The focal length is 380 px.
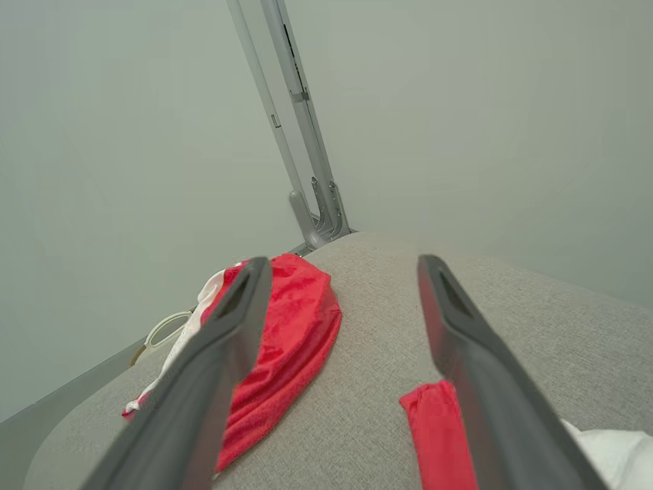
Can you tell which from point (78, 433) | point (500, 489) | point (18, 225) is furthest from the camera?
point (18, 225)

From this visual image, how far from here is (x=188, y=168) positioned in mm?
932

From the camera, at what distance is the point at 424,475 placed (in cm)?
22.1

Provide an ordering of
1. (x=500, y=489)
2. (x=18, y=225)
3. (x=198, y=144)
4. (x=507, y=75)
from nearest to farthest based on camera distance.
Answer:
(x=500, y=489)
(x=507, y=75)
(x=18, y=225)
(x=198, y=144)

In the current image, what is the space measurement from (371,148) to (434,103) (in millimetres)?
233

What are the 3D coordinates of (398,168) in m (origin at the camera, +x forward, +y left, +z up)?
(0.883, -0.172, 0.178)

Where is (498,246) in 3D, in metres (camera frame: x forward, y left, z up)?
(0.759, -0.347, -0.003)

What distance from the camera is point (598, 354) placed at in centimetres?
28.6

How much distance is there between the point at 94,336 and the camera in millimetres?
919

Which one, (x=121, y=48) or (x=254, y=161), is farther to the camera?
(x=254, y=161)

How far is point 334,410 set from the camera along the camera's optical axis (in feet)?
0.997

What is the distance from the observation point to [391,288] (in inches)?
16.61

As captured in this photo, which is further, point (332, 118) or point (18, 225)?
point (332, 118)

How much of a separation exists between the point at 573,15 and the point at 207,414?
2.035 ft

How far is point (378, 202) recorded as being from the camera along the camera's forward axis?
101.3 centimetres

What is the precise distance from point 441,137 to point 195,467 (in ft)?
2.496

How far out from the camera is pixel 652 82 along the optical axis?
1.442ft

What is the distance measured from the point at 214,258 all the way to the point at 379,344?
2.536ft

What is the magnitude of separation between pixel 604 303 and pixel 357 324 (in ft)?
0.737

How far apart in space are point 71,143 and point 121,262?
0.936ft

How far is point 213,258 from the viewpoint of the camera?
40.81 inches

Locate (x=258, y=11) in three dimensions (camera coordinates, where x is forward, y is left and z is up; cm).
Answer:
(92.2, 16.6, 57.5)
